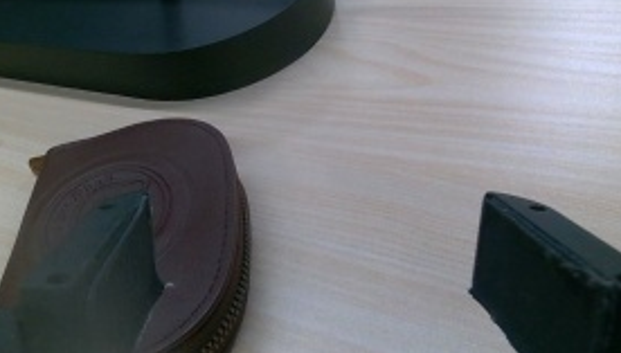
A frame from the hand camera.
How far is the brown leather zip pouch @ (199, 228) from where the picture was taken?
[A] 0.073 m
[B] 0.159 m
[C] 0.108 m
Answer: [B]
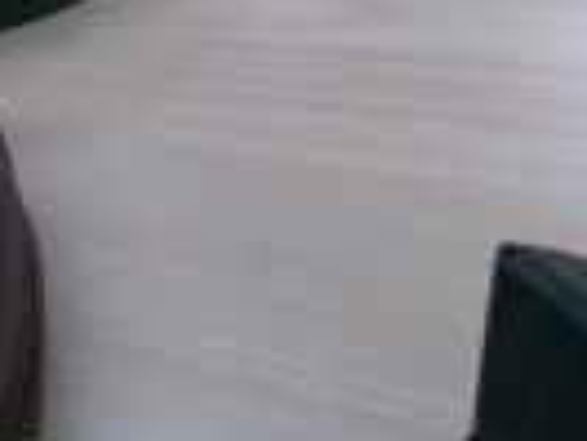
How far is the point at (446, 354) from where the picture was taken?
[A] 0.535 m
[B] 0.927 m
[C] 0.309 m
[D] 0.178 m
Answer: [D]
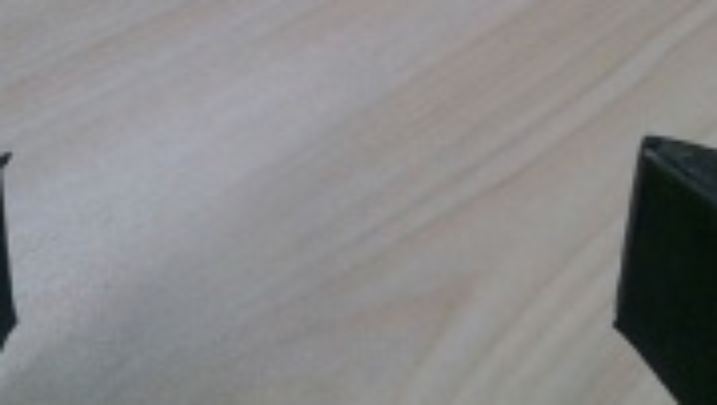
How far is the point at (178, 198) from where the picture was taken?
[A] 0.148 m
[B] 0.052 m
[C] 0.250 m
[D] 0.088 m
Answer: [A]
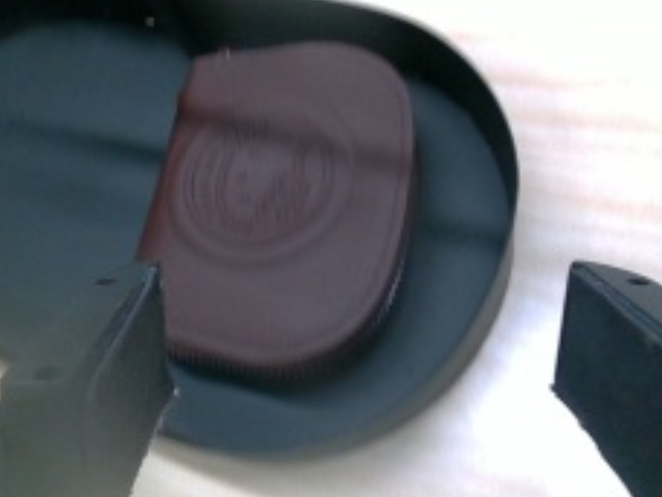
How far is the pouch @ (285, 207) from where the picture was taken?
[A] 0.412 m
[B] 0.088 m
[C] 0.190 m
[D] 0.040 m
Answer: [C]
